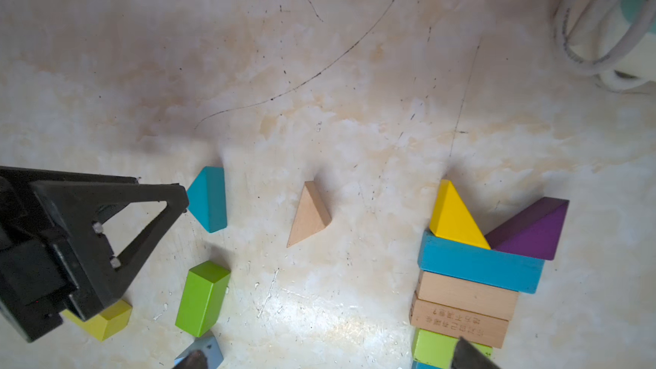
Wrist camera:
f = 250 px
Toward the green brick at pixel (207, 278): must the bare wood block at pixel (488, 300) shift left or right in the frame? Format: JSON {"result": "left"}
Would the gripper's fingertips pass the green brick at pixel (207, 278) on a forward move of 7.3 centimetres? Format: JSON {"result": false}
